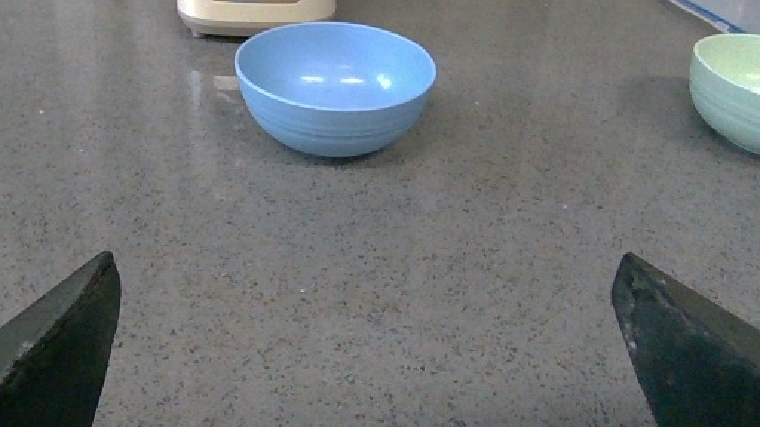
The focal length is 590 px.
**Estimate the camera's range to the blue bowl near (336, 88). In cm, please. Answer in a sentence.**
Its depth is about 48.1 centimetres.

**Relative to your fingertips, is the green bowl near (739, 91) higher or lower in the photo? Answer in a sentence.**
The green bowl near (739, 91) is higher in the photo.

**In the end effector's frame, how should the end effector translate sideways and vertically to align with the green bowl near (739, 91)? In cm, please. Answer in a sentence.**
It's 29.5 centimetres to the right and 10.0 centimetres down.

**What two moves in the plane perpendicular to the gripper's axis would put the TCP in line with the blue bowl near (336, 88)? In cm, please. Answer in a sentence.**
Aligning the claw with the blue bowl near (336, 88) in the gripper's own frame takes 1.7 centimetres to the right and 12.8 centimetres down.

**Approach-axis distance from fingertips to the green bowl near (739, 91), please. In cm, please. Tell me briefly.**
29.7 centimetres or so.

